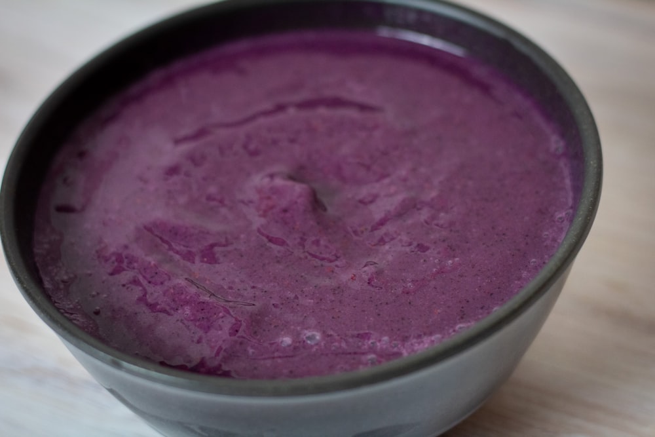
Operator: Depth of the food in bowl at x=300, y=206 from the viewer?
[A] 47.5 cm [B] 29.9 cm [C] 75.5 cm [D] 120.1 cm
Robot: B
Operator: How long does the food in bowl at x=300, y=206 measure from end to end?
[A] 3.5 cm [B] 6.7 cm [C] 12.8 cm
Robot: C
